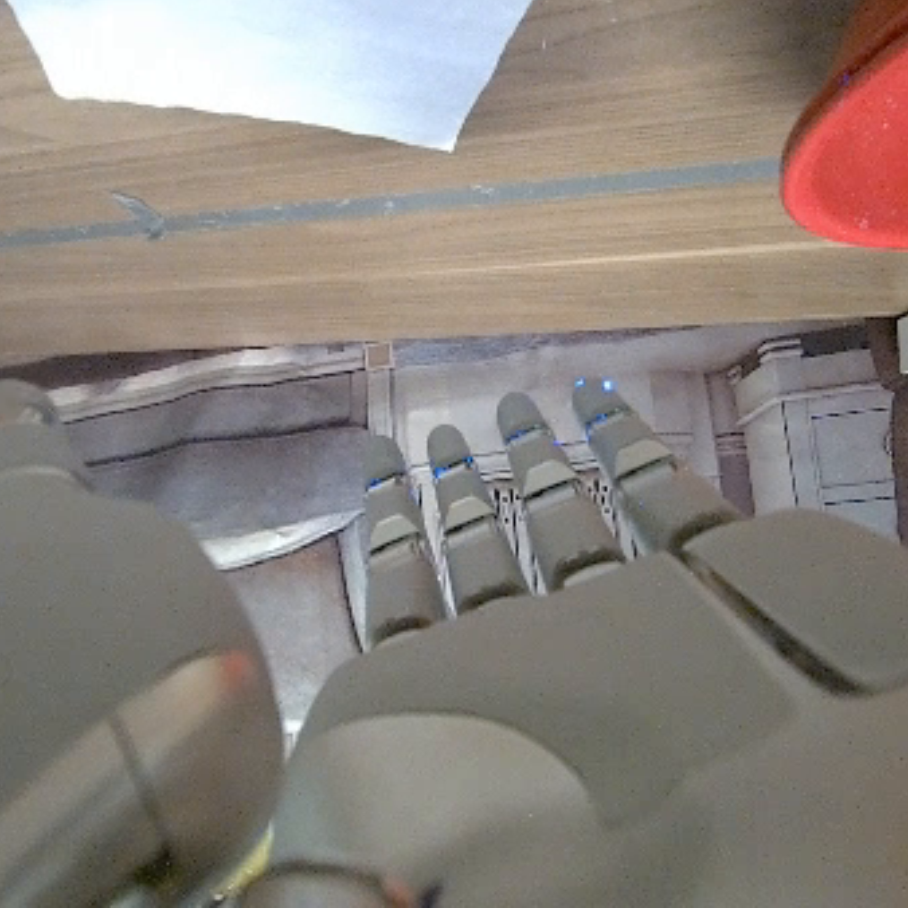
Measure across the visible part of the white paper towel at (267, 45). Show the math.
Real size ≈ 15.1 cm
Opposite edges: (33, 45), (503, 45)
Size in the image = 503 − 33 = 470 px
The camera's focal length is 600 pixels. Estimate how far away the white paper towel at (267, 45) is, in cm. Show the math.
Depth = focal length × real size / size in the image = 600 × 15.1 / 470 = 19.3 cm
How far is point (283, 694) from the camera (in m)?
0.56
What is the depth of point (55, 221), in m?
0.32
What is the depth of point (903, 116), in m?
0.19
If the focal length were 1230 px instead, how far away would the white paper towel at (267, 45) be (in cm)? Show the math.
Depth = focal length × real size / size in the image = 1230 × 15.1 / 470 = 39.5 cm
